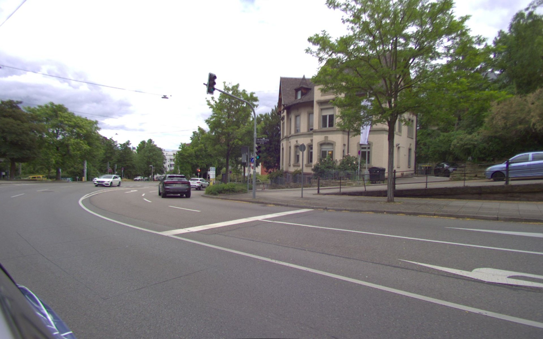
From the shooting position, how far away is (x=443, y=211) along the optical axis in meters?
9.11

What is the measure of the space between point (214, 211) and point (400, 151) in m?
26.0

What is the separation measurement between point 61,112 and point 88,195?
100ft

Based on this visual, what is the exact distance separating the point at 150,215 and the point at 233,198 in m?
7.45

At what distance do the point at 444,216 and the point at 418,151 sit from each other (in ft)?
128

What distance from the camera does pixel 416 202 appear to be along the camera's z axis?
11.8m

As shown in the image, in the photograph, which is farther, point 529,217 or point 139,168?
point 139,168

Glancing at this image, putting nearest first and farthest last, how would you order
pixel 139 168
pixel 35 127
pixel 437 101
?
pixel 437 101 < pixel 35 127 < pixel 139 168

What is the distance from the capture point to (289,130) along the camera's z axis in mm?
36580

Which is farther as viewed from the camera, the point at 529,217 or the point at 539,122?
the point at 539,122

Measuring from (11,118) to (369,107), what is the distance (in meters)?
46.0

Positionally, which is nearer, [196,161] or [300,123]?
[300,123]

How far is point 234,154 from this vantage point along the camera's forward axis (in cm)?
2326

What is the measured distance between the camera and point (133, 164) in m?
64.2

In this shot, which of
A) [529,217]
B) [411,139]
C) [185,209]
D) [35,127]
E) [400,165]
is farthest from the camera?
[35,127]

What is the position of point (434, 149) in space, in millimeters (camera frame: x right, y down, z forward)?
(21003, -2348, 35459)

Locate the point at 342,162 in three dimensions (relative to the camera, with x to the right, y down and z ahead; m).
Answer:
(7.26, -0.54, 27.20)

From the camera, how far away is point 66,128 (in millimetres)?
42138

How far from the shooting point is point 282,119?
40052 mm

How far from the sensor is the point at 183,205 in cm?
1460

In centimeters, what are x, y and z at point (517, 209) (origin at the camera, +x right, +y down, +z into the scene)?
(803, 128, 904)

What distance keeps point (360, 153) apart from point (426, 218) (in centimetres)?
1569

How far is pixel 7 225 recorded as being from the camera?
8.65 m
